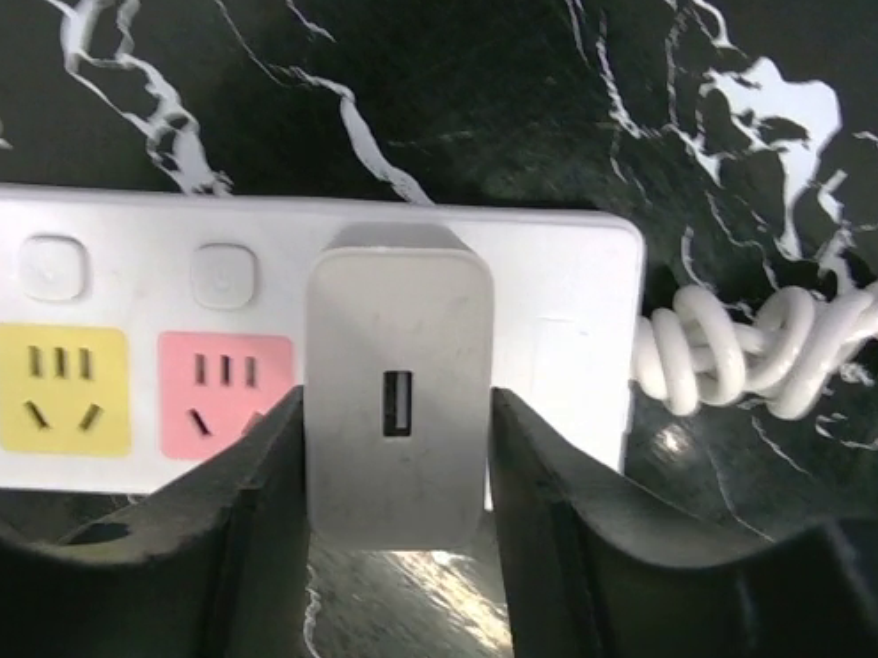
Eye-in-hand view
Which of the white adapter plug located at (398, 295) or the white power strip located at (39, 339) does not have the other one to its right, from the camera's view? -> The white adapter plug.
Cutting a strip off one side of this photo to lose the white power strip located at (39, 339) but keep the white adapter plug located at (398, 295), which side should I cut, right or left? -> Left.
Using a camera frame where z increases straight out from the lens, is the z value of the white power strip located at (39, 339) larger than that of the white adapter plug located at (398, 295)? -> Yes.
